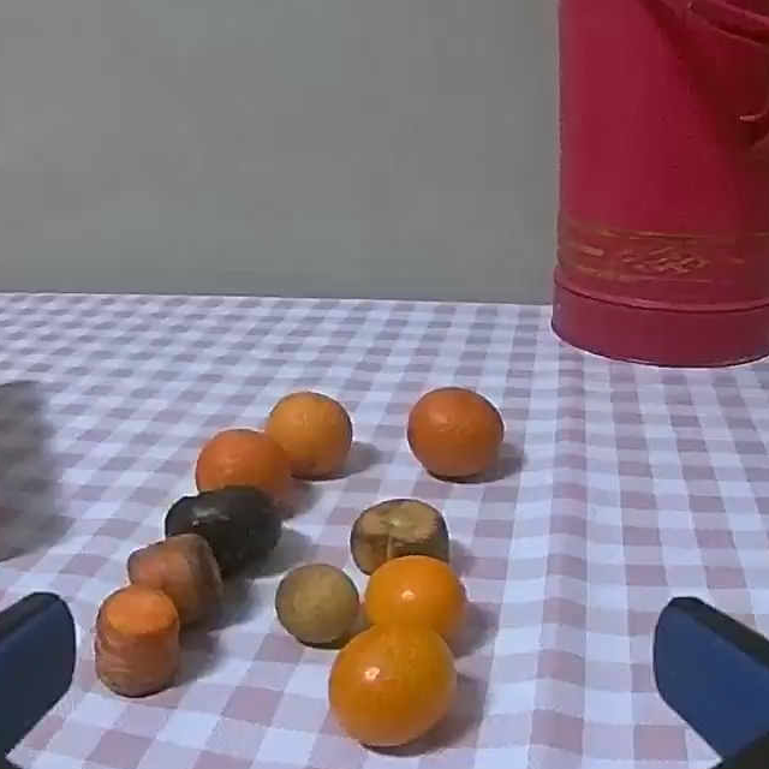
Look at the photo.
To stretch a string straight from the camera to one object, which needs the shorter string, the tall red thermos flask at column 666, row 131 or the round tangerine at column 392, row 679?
The round tangerine.
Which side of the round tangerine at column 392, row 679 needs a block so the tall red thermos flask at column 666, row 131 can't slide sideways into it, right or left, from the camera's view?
Right.
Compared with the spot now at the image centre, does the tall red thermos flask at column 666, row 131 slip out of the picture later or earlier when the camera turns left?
Earlier.
